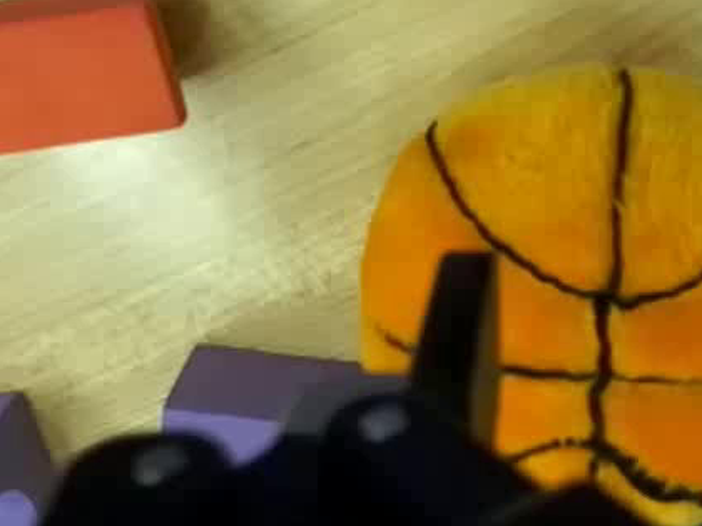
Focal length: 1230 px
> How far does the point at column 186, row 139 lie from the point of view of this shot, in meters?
0.401 m
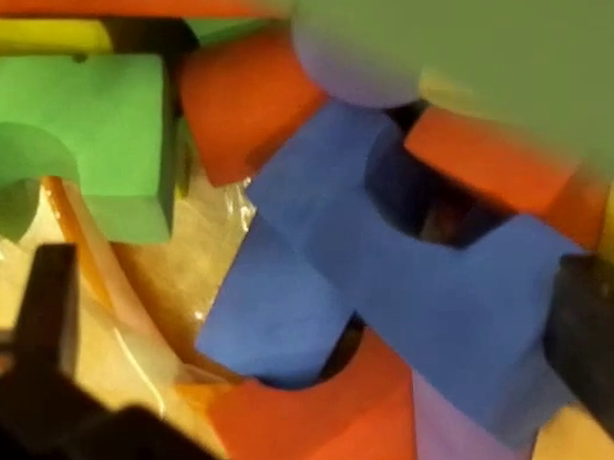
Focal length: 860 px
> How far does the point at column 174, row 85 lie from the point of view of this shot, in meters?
0.211 m
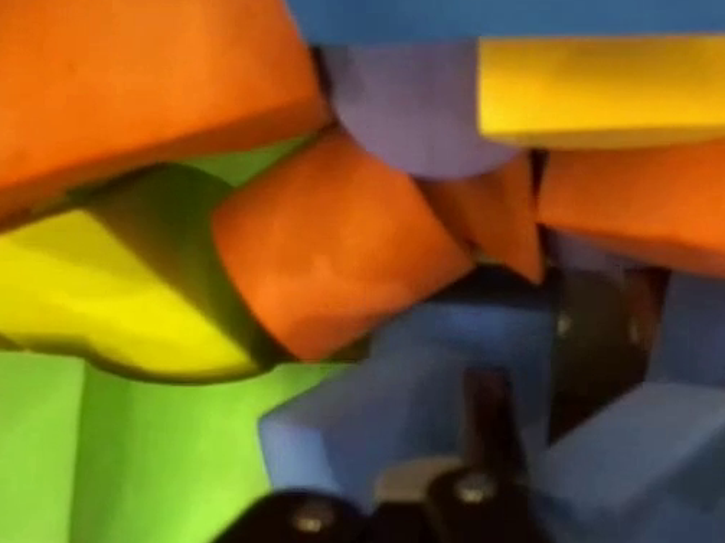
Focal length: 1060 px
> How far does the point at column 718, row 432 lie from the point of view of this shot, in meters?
0.148 m
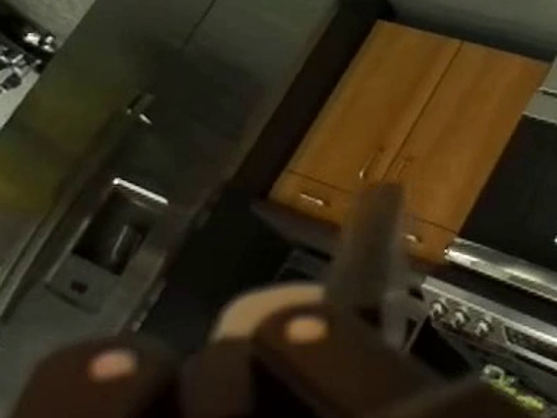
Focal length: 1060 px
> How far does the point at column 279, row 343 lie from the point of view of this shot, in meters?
0.114 m
